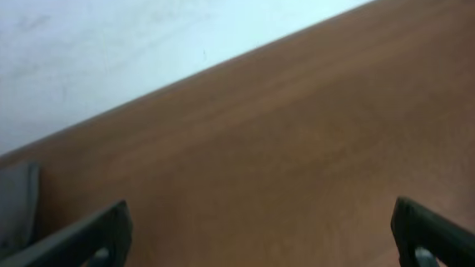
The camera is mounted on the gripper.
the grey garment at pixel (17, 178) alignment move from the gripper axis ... 12.8in left; 6.1in down
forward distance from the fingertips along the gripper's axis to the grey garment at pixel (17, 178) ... 8.3in
